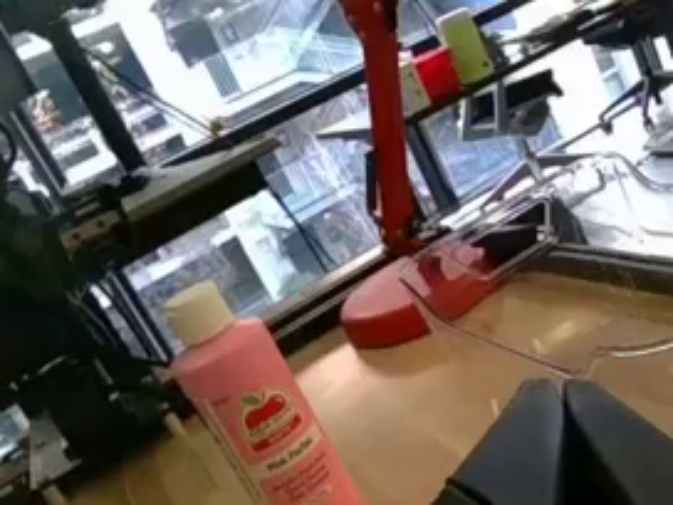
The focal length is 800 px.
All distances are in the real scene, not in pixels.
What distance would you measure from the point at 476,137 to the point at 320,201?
30.21 inches

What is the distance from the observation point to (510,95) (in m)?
3.522

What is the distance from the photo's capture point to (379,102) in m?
0.607

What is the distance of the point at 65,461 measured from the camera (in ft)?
2.383

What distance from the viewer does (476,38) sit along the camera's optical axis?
2548 millimetres

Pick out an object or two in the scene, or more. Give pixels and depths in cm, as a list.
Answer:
- tall pink paint bottle (273,441): 40.6 cm

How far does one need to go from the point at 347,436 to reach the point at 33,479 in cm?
30.6

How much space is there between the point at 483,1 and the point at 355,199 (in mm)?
1209

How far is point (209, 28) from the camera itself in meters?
3.657

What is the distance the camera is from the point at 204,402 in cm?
40.4

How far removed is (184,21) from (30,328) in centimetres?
313.5

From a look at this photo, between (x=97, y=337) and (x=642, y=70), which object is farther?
(x=642, y=70)

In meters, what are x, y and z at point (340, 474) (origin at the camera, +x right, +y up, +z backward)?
(0.003, -0.117, -0.427)

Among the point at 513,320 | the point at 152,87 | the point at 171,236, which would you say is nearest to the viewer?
the point at 513,320

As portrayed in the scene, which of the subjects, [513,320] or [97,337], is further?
[97,337]

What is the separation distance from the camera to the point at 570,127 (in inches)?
155.26

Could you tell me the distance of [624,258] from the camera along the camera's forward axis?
563mm

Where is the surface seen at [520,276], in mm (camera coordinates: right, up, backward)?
(160, -20, -680)
